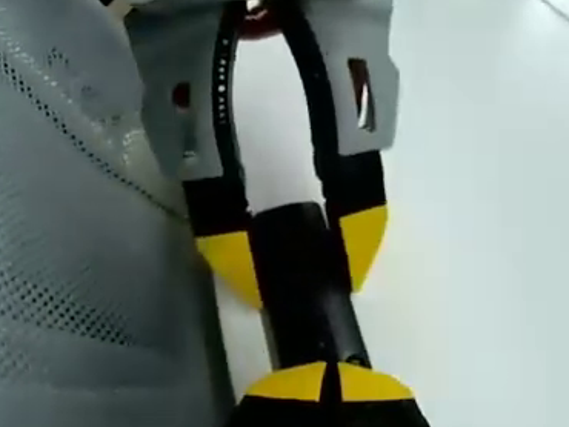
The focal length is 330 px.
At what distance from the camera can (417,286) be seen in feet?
0.507

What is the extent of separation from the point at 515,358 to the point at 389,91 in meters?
0.147

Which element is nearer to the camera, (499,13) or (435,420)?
(435,420)

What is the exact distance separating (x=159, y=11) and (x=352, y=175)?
9.1cm

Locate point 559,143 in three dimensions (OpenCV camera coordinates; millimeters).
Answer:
(225, -58, 194)

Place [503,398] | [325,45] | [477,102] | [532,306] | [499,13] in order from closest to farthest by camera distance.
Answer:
[325,45]
[503,398]
[532,306]
[477,102]
[499,13]

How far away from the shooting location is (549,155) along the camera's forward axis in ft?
0.618

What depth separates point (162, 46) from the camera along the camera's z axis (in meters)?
0.091

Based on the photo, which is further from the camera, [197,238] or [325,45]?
[197,238]

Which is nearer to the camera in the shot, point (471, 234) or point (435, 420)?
point (435, 420)

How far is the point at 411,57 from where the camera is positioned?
257 millimetres

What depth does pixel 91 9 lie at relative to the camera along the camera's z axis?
148mm

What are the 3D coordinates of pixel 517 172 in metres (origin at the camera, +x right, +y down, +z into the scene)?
(0.161, -0.028, 0.183)

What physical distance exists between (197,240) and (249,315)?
0.052 meters

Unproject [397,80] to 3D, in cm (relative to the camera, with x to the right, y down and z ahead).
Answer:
(3.9, -4.7, 10.2)

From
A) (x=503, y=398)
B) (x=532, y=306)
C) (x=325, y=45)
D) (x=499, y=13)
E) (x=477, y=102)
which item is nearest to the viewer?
(x=325, y=45)

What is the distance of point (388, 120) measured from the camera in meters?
0.110

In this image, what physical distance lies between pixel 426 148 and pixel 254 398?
0.185m

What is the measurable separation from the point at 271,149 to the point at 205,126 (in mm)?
104

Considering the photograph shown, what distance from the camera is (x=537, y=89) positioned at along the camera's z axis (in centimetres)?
23.0

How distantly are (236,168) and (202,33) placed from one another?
0.164ft

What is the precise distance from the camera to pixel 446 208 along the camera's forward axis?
0.576 ft

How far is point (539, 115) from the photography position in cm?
21.1
